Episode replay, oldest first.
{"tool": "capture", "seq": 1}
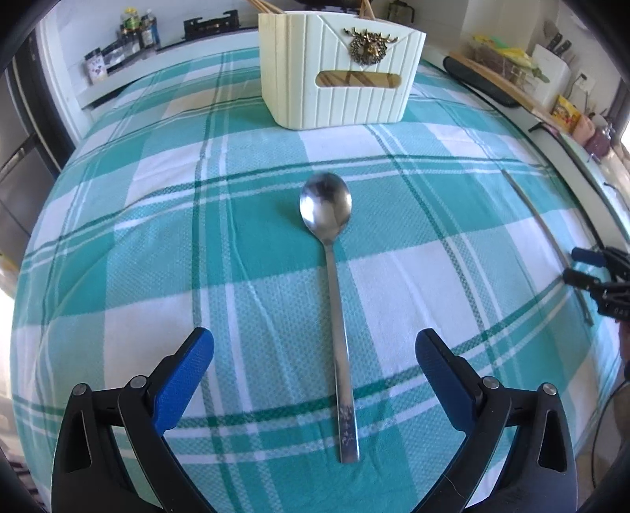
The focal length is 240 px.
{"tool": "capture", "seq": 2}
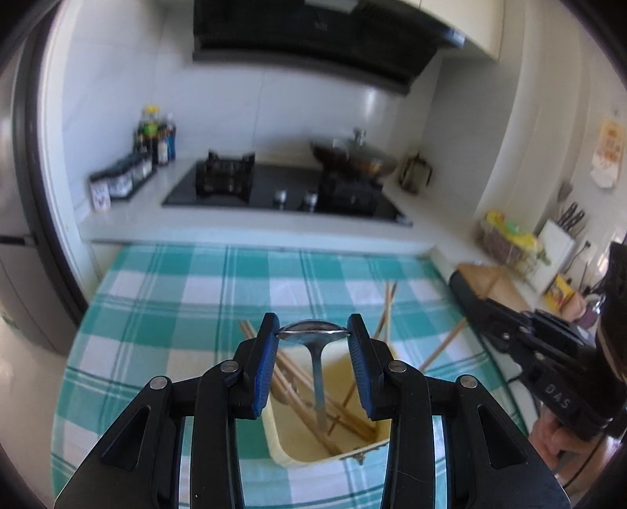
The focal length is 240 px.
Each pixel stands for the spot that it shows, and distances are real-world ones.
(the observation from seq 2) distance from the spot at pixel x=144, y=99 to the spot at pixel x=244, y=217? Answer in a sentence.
The distance from the spot at pixel x=144, y=99 to the spot at pixel x=244, y=217 is 27.9 inches.
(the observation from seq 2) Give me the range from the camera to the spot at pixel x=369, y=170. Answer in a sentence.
Relative to the camera, the spot at pixel x=369, y=170 sits at a depth of 26.7 inches.
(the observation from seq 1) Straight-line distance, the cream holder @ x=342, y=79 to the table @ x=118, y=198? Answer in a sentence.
The estimated distance from the table @ x=118, y=198 to the cream holder @ x=342, y=79 is 9.5 inches.
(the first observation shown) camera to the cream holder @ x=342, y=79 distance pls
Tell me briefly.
The cream holder @ x=342, y=79 sits 7.1 inches from the camera.
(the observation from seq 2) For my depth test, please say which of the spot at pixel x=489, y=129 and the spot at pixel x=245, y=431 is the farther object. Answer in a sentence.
Comparing the spot at pixel x=489, y=129 with the spot at pixel x=245, y=431, the object at greater depth is the spot at pixel x=489, y=129.
